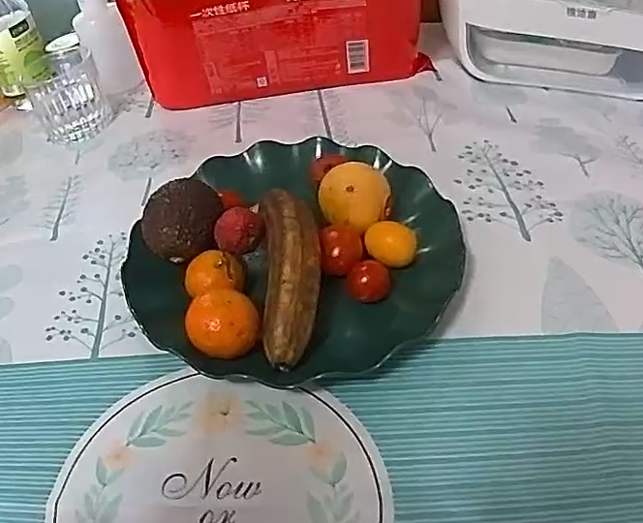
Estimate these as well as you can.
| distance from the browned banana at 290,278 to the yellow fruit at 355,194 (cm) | 9 |
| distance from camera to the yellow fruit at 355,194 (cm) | 42 |
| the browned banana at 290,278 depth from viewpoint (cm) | 36 |
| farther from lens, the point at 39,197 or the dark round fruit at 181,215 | point at 39,197 |
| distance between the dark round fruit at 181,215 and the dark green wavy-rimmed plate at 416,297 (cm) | 17 |
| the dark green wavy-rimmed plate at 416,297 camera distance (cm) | 39 |
